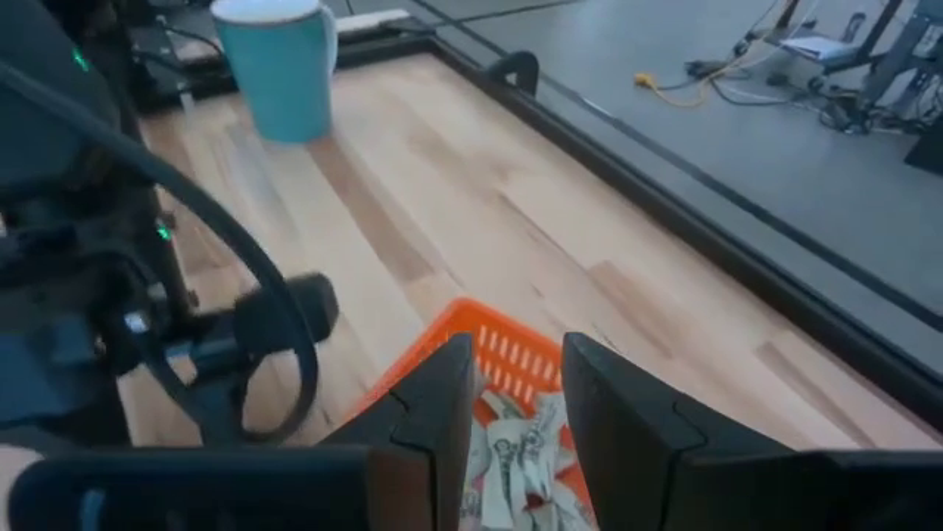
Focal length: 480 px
Question: Is the bin seen at (x=444, y=316) positioned to the left or right of the gripper in this frame?
Answer: left

